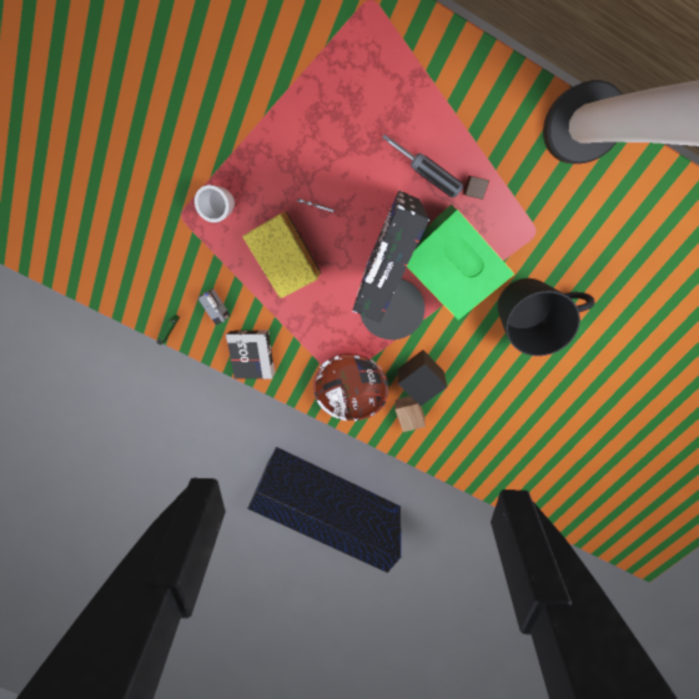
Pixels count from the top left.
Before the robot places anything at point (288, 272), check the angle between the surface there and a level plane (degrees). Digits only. 0
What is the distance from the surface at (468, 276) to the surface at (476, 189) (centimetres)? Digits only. 11
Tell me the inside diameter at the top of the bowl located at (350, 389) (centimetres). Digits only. 12
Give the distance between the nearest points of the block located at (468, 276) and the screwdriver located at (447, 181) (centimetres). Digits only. 1
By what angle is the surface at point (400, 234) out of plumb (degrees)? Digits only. 90
